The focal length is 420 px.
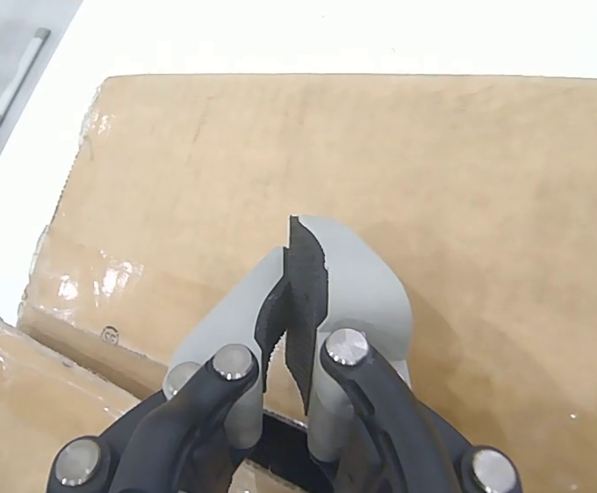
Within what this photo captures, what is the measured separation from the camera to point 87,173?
0.187 m

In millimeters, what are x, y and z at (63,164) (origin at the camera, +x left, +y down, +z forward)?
(270, -93, 478)

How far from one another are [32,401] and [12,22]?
2.428 m

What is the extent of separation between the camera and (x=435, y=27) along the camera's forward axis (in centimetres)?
30.7

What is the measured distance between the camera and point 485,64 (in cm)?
28.4

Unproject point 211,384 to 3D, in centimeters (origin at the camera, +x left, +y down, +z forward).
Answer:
(1.7, 2.7, 8.2)

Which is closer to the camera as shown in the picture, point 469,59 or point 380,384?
point 380,384

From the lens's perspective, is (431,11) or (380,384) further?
(431,11)

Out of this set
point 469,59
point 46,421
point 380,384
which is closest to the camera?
point 380,384

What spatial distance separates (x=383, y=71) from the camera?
0.318 metres

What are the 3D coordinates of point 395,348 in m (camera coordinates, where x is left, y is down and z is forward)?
(-0.021, 0.023, 0.093)

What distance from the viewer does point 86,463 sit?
2.73 inches

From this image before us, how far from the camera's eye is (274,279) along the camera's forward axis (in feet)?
0.369

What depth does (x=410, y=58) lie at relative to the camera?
31.1cm

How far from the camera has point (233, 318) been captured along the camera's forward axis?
100 mm

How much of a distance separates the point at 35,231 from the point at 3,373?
1.203 feet

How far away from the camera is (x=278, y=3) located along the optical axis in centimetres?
38.4

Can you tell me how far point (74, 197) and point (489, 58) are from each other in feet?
0.893

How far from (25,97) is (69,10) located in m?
0.404

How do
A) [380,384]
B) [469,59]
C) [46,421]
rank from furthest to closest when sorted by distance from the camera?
[469,59]
[46,421]
[380,384]

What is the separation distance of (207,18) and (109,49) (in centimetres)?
14.7

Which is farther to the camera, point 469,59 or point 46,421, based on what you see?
point 469,59

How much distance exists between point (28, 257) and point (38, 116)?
0.191 metres
